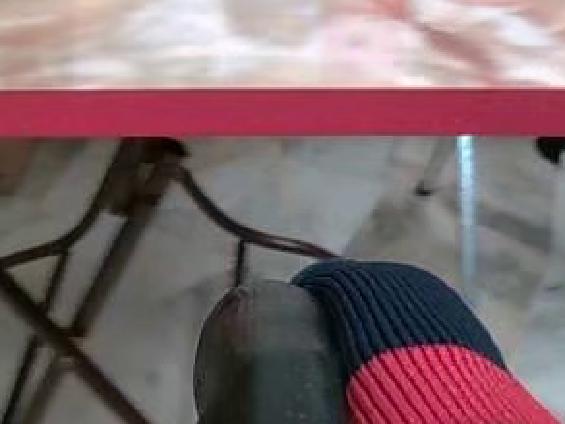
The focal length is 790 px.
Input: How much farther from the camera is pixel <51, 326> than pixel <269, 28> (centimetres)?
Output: 39.6
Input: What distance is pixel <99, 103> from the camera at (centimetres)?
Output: 25.0
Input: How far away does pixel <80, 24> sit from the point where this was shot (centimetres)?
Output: 28.7
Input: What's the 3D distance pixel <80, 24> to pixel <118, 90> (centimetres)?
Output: 5.4
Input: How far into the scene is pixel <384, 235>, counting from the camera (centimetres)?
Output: 127.9
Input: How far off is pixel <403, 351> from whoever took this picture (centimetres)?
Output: 7.0
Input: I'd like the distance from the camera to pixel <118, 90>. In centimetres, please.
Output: 24.8
